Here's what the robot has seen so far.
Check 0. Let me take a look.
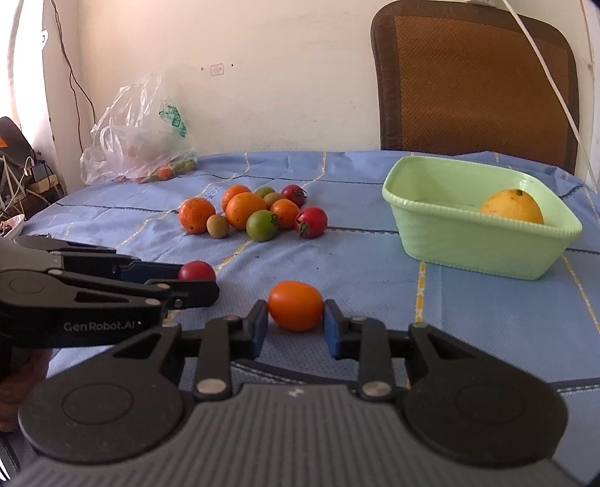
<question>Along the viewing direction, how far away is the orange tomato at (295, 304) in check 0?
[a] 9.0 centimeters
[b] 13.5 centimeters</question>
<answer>[b] 13.5 centimeters</answer>
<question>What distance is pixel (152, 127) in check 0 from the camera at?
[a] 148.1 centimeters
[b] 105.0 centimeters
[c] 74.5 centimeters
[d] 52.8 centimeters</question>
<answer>[d] 52.8 centimeters</answer>
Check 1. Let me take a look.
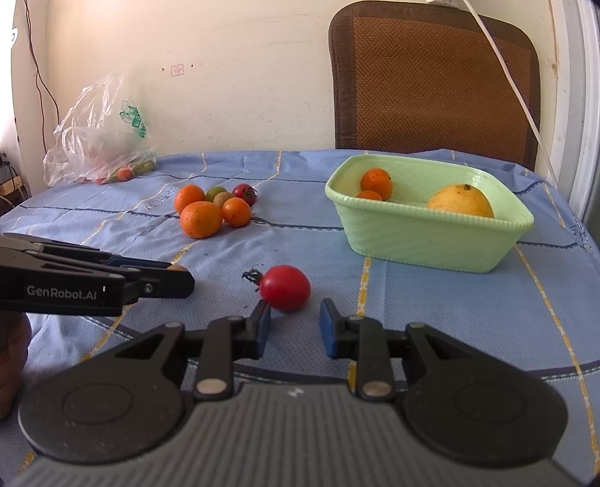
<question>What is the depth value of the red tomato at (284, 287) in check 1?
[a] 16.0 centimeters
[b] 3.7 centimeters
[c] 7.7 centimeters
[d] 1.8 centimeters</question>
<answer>[a] 16.0 centimeters</answer>
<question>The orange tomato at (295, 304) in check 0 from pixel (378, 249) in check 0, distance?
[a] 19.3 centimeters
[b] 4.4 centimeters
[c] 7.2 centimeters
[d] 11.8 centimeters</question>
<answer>[d] 11.8 centimeters</answer>
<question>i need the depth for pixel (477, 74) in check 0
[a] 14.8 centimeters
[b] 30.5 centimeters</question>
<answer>[b] 30.5 centimeters</answer>
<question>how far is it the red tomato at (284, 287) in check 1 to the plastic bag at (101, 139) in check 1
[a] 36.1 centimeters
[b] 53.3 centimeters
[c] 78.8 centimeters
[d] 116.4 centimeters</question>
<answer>[b] 53.3 centimeters</answer>
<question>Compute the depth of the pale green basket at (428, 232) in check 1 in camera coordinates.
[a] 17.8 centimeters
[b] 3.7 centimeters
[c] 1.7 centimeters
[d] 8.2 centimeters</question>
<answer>[a] 17.8 centimeters</answer>
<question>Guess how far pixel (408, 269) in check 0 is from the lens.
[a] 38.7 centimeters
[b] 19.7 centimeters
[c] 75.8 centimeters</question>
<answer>[b] 19.7 centimeters</answer>
